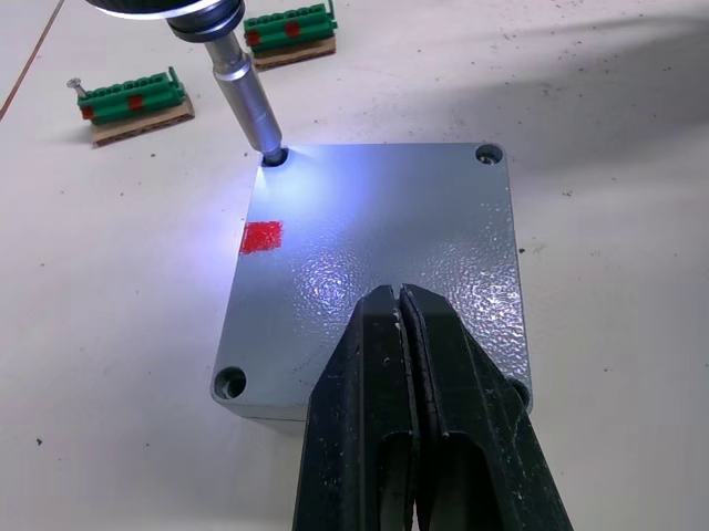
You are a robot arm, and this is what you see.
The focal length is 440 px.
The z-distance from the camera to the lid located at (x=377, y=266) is 4.4in.
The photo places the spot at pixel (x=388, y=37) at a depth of 9.3in.
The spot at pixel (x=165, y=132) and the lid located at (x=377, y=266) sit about 6.2in from each other.
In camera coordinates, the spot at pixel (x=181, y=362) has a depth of 6.3in.
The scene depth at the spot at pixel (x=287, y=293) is 4.4in.
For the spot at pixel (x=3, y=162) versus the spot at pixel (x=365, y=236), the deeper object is the spot at pixel (x=3, y=162).
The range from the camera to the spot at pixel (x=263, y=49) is 9.1in.
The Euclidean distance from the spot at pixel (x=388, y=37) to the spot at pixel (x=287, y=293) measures 7.2in.
